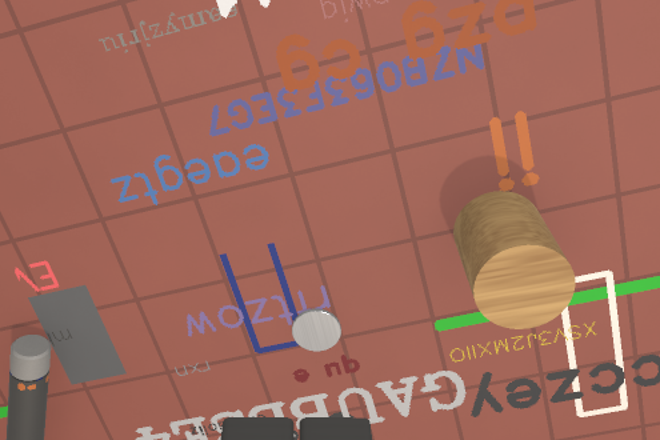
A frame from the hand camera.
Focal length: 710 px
Where's the marker relative to the claw, left or right? Return JSON.
Answer:
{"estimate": "left"}
Camera-to-cylinder range, in m? Return JSON.
Answer:
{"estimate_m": 0.235}
Could you work out how far sideways the hand must move to line up with the cylinder, in m? Return JSON. Positive means left.
Answer:
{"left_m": -0.072}
How far must the jaws travel forward to reach the level of the coin, in m? Return JSON.
Answer:
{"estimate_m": 0.163}
Along the approach axis, how far is the marker ahead of the jaws, in m? Return JSON.
Answer:
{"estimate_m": 0.153}
Say whether the surface at x=463, y=251 is less than 0.41 m from the pincer tips. Return JSON.
Answer:
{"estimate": true}
How much do the fingers need to go left or right to get in line with the coin, in m? Return JSON. Use signs: + is left.
Answer:
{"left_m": -0.008}
